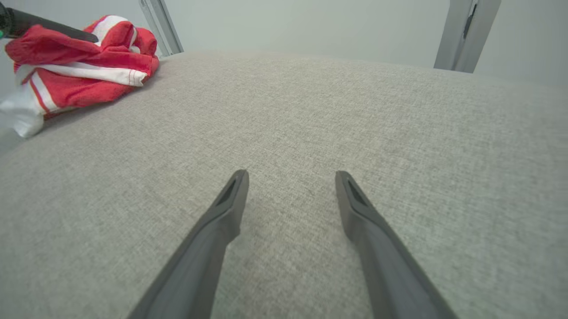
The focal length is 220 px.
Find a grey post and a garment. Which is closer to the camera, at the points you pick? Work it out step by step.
Grey post: pixel (465, 33), depth: about 40.1 cm
Garment: pixel (76, 67), depth: about 23.3 cm
Compare the depths: 23.3 < 40.1
Answer: garment
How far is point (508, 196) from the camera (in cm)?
9.4
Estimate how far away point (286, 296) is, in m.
0.080
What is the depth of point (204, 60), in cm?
32.2
